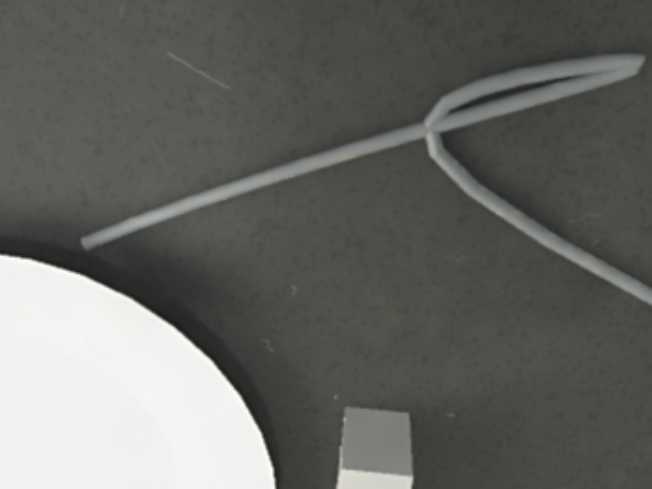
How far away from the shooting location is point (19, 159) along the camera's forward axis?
20.9cm

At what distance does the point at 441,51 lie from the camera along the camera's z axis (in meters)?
0.190

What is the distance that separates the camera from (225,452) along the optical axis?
23.1cm

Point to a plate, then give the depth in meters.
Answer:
[28,430], 0.245 meters

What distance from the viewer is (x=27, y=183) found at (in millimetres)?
212

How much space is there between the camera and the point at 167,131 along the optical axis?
20.3 cm

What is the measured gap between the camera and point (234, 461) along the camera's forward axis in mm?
232

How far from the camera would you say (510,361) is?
22.4 centimetres

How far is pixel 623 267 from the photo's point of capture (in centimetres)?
20.9
